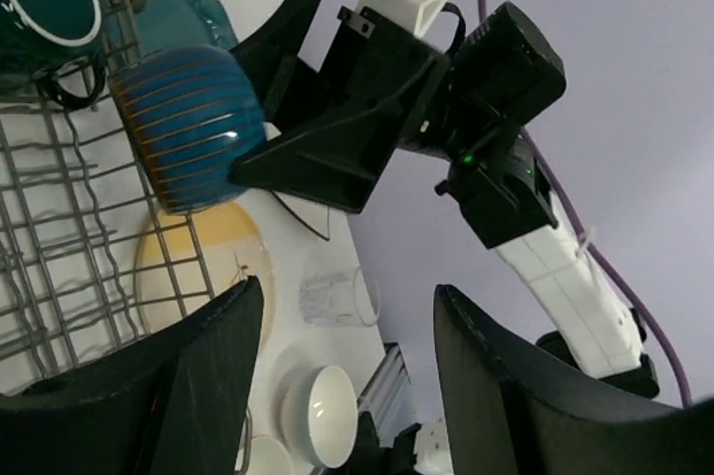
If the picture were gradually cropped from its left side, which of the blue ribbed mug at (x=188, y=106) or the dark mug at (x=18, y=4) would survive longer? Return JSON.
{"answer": "the blue ribbed mug"}

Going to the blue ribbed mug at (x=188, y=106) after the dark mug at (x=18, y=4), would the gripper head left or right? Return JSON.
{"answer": "right"}

